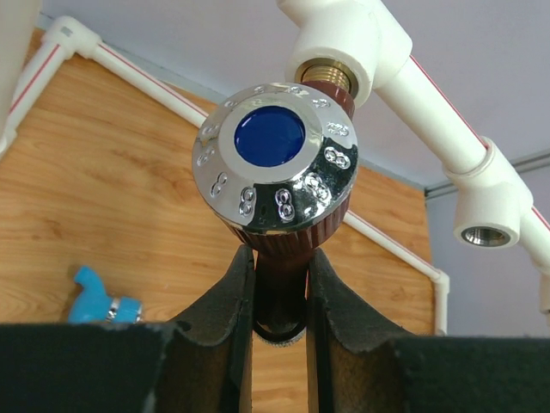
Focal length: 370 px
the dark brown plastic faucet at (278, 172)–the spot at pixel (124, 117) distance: 47.1 cm
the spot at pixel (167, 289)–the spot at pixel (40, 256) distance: 14.6 cm
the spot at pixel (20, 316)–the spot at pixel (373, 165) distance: 72.9 cm
